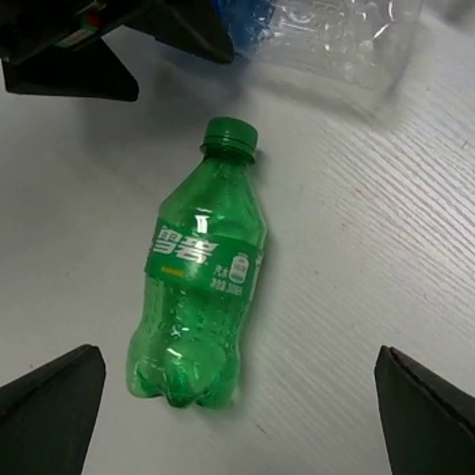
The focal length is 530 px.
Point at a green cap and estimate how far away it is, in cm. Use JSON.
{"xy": [229, 133], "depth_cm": 29.2}
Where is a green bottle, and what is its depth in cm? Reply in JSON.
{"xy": [211, 230], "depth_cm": 27.3}
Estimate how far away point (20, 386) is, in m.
0.109
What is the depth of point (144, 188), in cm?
35.1
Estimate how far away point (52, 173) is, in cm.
37.7
